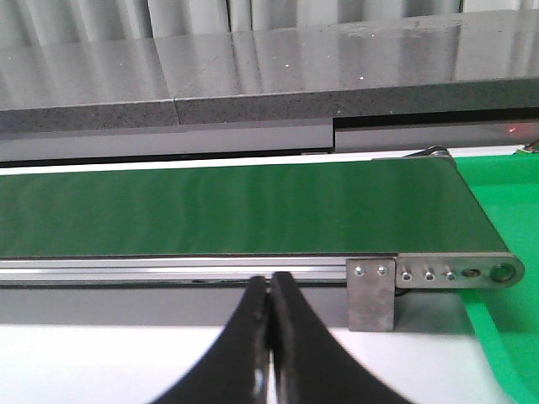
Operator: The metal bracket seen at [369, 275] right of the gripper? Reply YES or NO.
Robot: YES
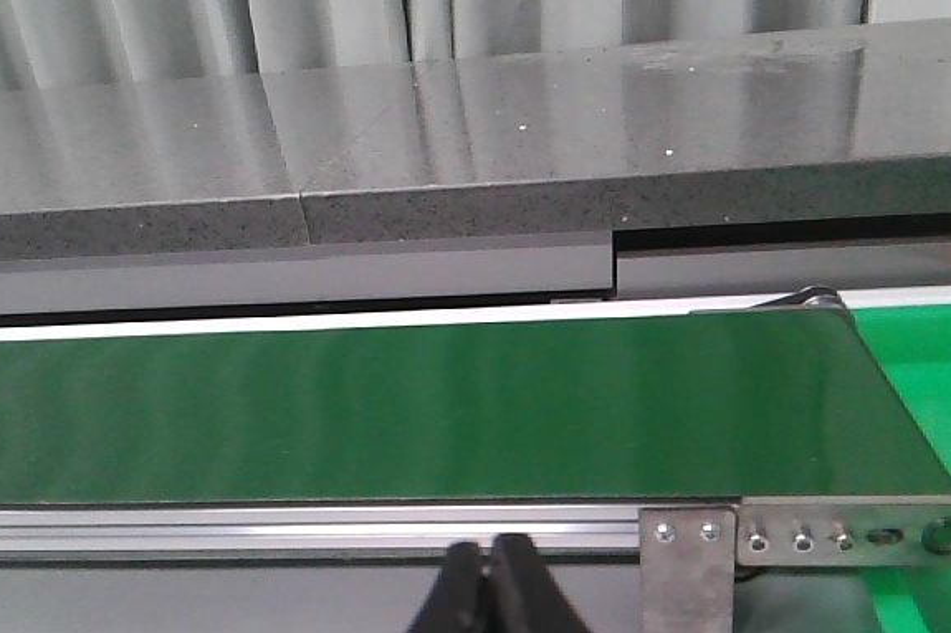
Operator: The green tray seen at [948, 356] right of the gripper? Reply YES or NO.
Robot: YES
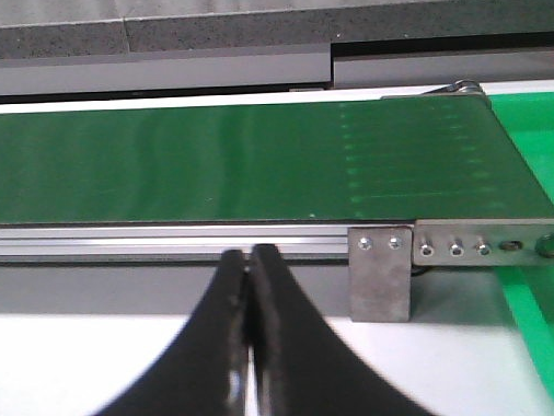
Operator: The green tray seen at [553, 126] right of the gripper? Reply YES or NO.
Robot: YES
